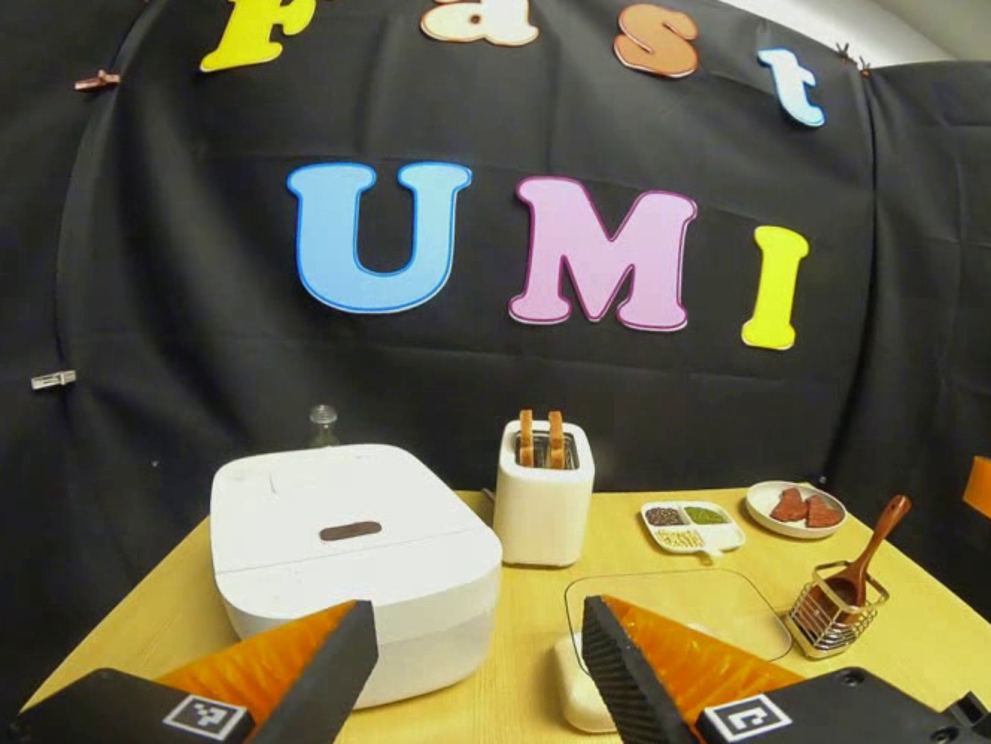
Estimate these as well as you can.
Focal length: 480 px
Question: is the white toaster at (546, 498) thinner than 0.07 metres across
Reply YES or NO.
Answer: NO.

Question: How far do you reckon the white toaster at (546, 498) is from the white rice cooker at (353, 576)? I need it in m. Use a full sentence.
Answer: The distance from the white toaster at (546, 498) to the white rice cooker at (353, 576) is 0.321 metres.

Question: So how far away from us is the white rice cooker at (353, 576) in this picture? I need it in m. Use a full sentence.
Answer: As far as I can tell, the white rice cooker at (353, 576) is 0.296 metres from the camera.

